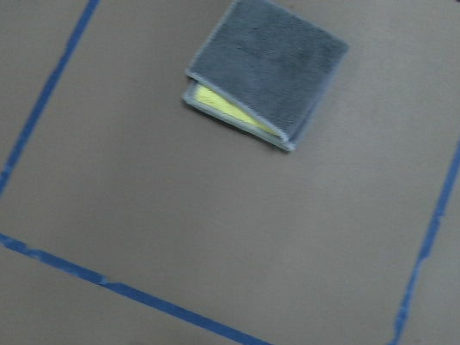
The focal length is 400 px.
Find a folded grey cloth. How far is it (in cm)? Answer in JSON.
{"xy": [265, 69], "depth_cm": 38.2}
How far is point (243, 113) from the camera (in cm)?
37.8
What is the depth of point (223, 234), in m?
0.372
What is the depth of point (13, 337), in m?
0.351
